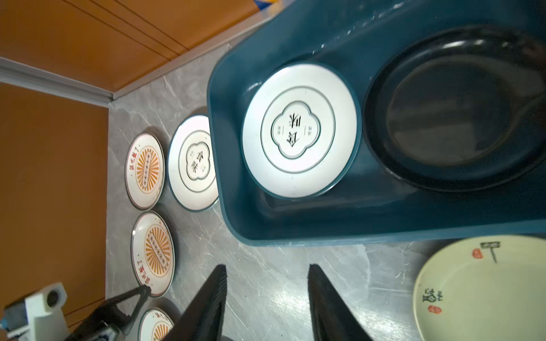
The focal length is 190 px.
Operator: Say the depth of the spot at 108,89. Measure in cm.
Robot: 63.7 centimetres
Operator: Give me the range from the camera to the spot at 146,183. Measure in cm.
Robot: 48.6 centimetres
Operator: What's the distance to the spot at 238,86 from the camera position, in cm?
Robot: 30.6 centimetres
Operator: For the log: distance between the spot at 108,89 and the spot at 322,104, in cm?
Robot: 73.1 centimetres
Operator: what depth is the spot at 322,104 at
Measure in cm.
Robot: 25.4 centimetres
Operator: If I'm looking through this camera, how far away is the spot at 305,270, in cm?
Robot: 27.4 centimetres
